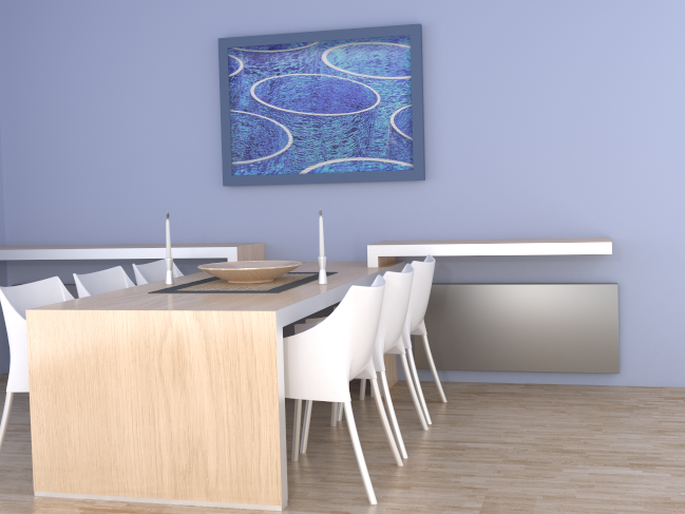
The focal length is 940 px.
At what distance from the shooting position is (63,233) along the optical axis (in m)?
6.15

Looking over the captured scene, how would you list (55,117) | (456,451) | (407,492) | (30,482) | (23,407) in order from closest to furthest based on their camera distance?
(407,492) < (30,482) < (456,451) < (23,407) < (55,117)

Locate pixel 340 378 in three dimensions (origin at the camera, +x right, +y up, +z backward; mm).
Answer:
(-7, -444, -3434)

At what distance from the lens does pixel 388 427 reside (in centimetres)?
386

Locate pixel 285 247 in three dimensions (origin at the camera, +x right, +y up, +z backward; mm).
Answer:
(-349, 59, -5755)

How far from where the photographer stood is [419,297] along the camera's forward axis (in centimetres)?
463

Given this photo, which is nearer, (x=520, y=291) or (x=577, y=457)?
(x=577, y=457)

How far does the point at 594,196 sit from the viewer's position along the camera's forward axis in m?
5.25

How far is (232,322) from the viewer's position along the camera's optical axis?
3.36 m

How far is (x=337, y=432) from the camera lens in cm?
445

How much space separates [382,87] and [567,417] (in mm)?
2161

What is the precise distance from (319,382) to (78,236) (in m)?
3.18

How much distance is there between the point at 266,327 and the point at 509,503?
1.07 metres

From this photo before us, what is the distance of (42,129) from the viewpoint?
6133 millimetres

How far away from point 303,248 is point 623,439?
2.32m

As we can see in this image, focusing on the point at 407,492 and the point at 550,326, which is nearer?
the point at 407,492

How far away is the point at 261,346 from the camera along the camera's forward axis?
3.34 meters

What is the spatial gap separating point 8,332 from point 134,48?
8.79ft

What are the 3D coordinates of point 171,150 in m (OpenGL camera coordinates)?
(-1.08, 0.67, -5.91)

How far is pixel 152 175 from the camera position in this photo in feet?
19.5

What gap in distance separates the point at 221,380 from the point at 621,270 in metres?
2.76

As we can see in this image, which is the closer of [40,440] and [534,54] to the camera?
[40,440]

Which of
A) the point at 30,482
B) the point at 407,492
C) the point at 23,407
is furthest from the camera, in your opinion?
the point at 23,407
